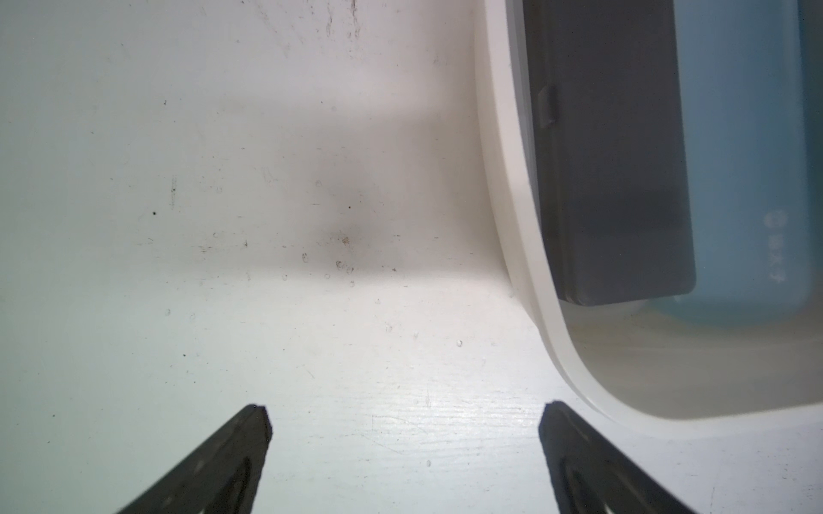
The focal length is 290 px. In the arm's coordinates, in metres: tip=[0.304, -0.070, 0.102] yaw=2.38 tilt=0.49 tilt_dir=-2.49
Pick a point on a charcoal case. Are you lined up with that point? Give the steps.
Charcoal case: pixel (615, 178)
Going straight down, the gripper lands at: (396, 339)
Offset right in the image: about 0.112 m
Offset up in the image: about 0.087 m
Image right, in the arm's axes = (cos(yaw), sin(yaw)) = (cos(2.38), sin(2.38)) = (-0.724, 0.690)
Image up, in the arm's axes = (-sin(yaw), cos(yaw)) = (-0.690, -0.724)
Move = offset right * image right + offset up * image up = 0.112 * (-0.724, 0.690) + 0.087 * (-0.690, -0.724) = (-0.141, 0.014) m
New position = tip + move = (0.304, -0.070) + (-0.141, 0.014) = (0.163, -0.056) m
Distance to move = sqrt((-0.141)^2 + 0.014^2) = 0.142 m
Lined up (within 0.02 m)? 0.142 >= 0.02, so no
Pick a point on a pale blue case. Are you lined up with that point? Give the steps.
Pale blue case: pixel (748, 156)
Going straight down, the gripper lands at: (396, 339)
Offset right in the image: about 0.200 m
Offset up in the image: about 0.103 m
Image right, in the arm's axes = (cos(yaw), sin(yaw)) = (cos(2.38), sin(2.38)) = (-0.724, 0.690)
Image up, in the arm's axes = (-sin(yaw), cos(yaw)) = (-0.690, -0.724)
Move = offset right * image right + offset up * image up = 0.200 * (-0.724, 0.690) + 0.103 * (-0.690, -0.724) = (-0.216, 0.063) m
New position = tip + move = (0.304, -0.070) + (-0.216, 0.063) = (0.088, -0.007) m
Distance to move = sqrt((-0.216)^2 + 0.063^2) = 0.225 m
Lined up (within 0.02 m)? 0.225 >= 0.02, so no
